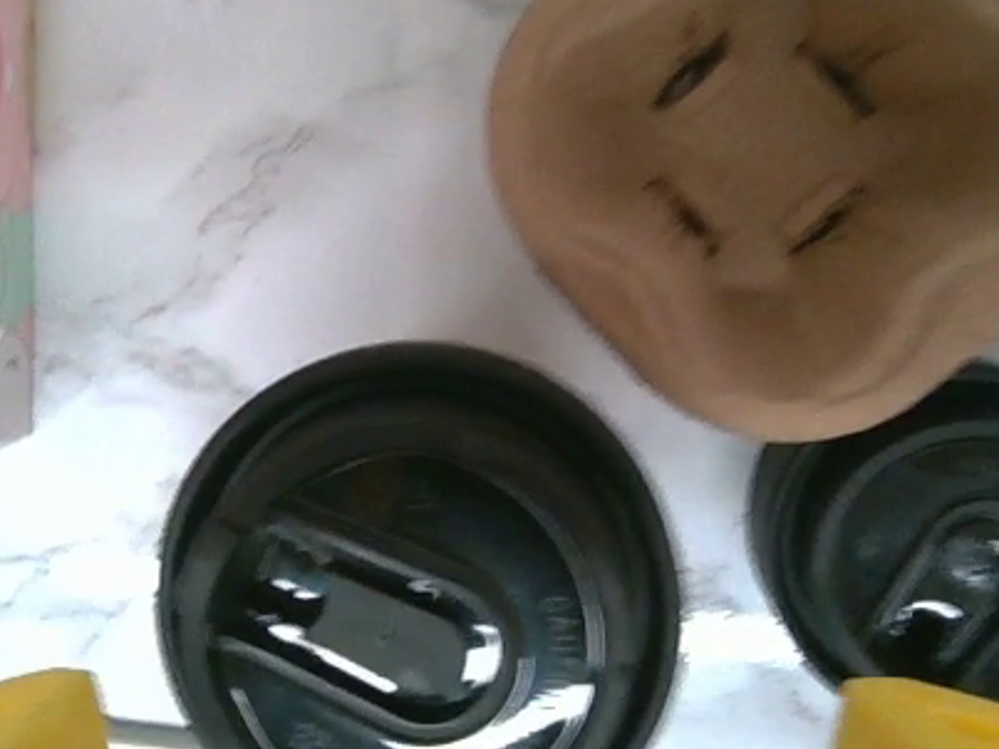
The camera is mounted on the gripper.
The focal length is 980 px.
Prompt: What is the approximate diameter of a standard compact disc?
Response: About 12 centimetres

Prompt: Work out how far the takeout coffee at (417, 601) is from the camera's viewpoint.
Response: The camera is 0.150 metres from the takeout coffee at (417, 601).

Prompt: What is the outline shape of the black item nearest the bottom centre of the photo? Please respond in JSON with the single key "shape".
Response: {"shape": "round"}

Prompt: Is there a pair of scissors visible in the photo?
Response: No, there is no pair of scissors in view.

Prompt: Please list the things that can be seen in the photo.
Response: Two black lids, a brown slotted holder, yellow gripper tips, a marbled surface, a multicoloured item at the left edge

